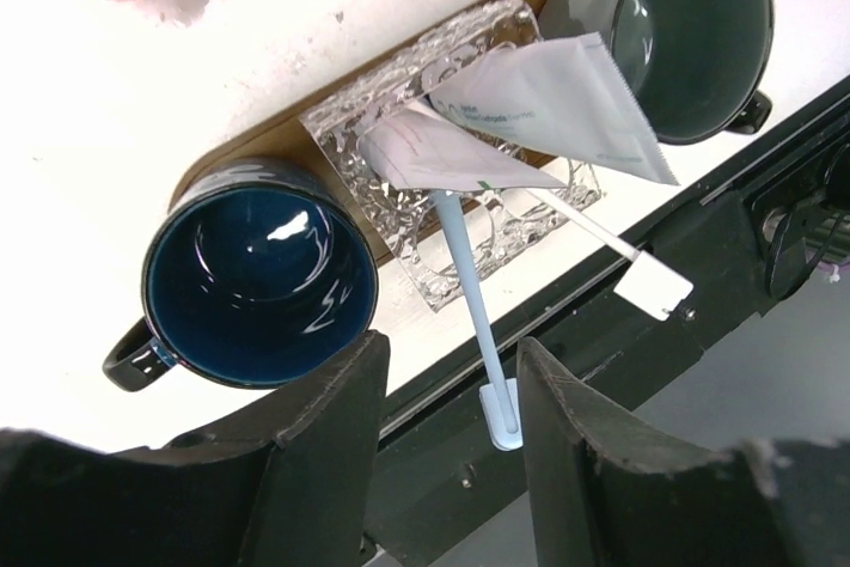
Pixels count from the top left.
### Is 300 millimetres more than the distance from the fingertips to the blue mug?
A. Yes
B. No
A

